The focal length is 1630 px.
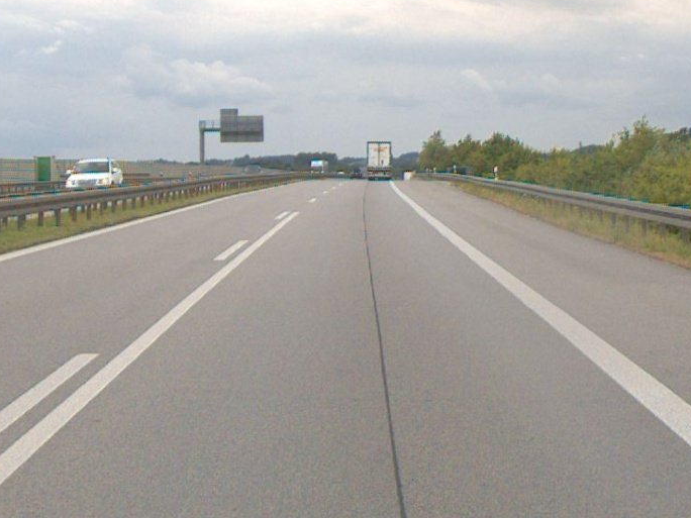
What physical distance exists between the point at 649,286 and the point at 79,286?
6961 mm

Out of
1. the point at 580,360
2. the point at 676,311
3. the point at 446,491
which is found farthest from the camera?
the point at 676,311

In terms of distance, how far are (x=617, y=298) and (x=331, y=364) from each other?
666cm

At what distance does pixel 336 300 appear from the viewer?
1795 cm

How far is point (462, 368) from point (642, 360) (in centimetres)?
149

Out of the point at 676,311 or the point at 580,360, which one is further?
the point at 676,311

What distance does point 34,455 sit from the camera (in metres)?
8.52

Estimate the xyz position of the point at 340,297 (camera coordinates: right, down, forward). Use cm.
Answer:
(-5, 40, 1809)

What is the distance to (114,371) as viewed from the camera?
1182 cm

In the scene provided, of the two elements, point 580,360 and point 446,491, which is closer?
point 446,491

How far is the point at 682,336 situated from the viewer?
1434cm

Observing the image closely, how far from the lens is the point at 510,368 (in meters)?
12.2

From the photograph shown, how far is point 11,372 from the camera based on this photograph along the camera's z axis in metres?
11.8

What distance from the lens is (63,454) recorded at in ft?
27.9

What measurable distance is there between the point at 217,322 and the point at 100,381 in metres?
3.90

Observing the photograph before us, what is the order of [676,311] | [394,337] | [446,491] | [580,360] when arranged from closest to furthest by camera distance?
[446,491] → [580,360] → [394,337] → [676,311]

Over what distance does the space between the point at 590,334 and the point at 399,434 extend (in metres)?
5.61

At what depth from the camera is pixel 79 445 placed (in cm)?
883

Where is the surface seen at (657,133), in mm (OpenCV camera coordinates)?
(11026, -4233, 57436)

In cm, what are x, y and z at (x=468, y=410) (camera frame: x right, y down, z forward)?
(76, 89, 1011)

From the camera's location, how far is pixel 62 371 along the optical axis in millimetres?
11737

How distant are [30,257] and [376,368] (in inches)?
536
